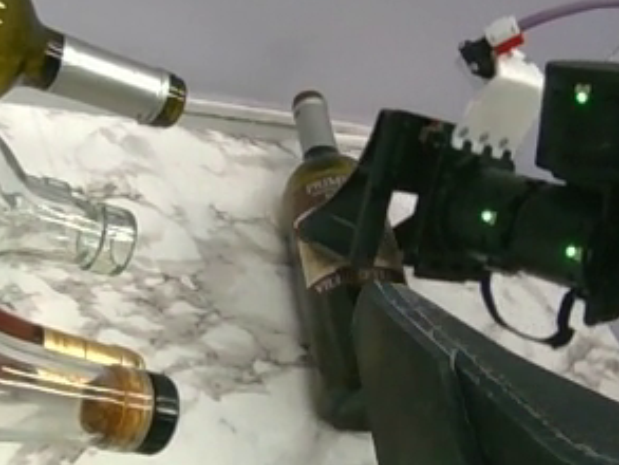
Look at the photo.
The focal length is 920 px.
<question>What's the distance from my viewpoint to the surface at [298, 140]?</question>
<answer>30.1 in</answer>
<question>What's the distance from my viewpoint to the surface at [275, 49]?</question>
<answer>29.2 in</answer>
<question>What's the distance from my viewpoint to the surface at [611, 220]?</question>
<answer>20.4 in</answer>
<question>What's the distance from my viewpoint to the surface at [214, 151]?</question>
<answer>28.4 in</answer>
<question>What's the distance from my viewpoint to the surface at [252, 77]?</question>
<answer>29.9 in</answer>
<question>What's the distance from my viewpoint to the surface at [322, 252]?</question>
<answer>25.5 in</answer>
